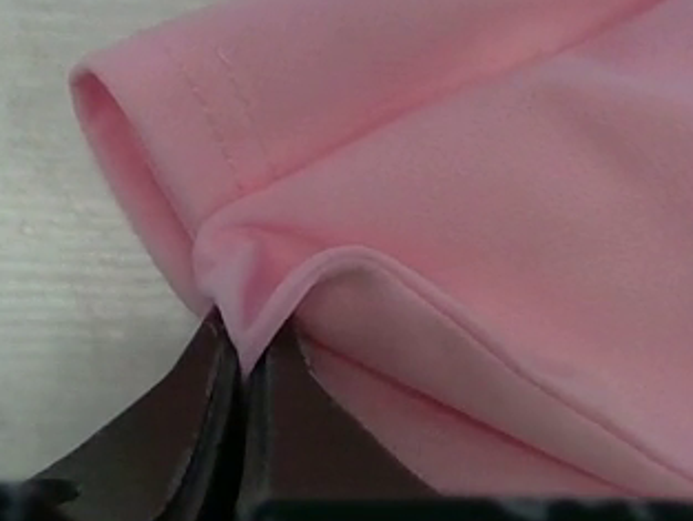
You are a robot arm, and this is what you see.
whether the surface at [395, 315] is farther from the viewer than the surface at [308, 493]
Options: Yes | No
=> Yes
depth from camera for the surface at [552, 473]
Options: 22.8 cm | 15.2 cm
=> 15.2 cm
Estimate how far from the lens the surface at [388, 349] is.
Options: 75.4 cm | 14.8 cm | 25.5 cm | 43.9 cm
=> 14.8 cm
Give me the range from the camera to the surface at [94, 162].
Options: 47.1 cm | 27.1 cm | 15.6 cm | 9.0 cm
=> 15.6 cm
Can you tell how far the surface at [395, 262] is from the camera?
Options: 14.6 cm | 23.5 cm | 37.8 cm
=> 14.6 cm
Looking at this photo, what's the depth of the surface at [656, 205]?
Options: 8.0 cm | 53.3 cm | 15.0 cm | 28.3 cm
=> 15.0 cm
